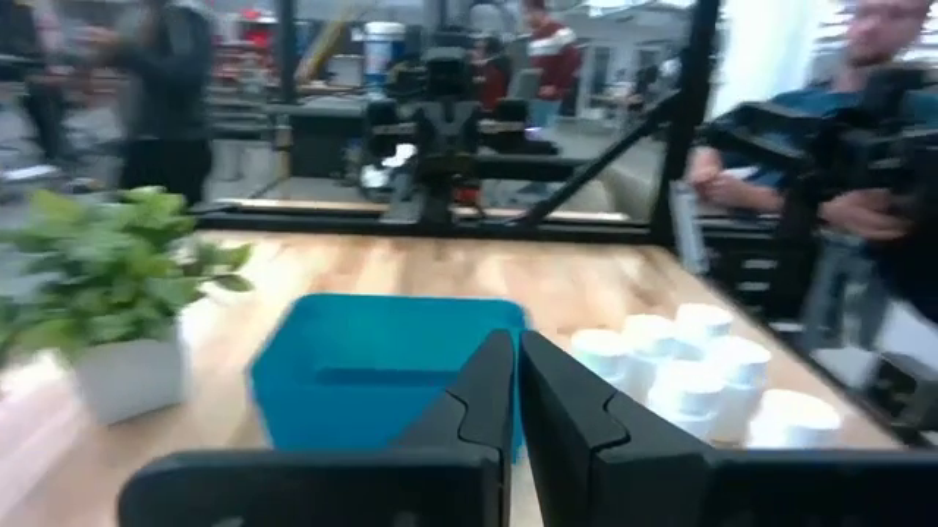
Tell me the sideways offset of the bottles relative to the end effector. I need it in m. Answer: right: 0.133 metres
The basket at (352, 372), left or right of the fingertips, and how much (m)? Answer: left: 0.118 metres
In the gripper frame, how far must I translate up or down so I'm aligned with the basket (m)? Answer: down: 0.175 metres
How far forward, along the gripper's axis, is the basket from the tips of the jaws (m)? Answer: about 0.266 metres
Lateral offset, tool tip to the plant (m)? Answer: left: 0.228 metres
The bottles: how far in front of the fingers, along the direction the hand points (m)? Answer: about 0.177 metres
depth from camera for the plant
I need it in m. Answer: about 0.293 metres
